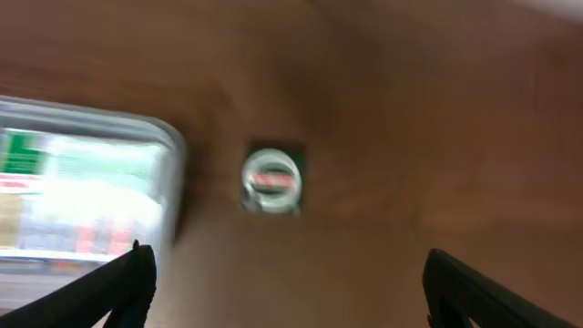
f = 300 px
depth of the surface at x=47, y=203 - 11.0 inches.
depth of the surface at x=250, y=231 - 12.4 inches.
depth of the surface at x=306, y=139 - 13.3 inches.
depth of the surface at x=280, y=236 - 12.6 inches.
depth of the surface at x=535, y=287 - 14.8 inches.
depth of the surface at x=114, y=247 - 11.2 inches.
